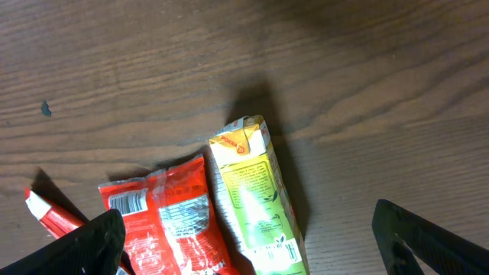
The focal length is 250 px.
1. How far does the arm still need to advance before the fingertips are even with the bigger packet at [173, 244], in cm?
8.5 cm
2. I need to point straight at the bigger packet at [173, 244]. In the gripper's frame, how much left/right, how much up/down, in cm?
Left 6.0 cm; down 10.5 cm
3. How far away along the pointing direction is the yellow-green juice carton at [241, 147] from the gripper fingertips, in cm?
8.2 cm
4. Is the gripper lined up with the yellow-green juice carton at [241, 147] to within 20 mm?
Yes
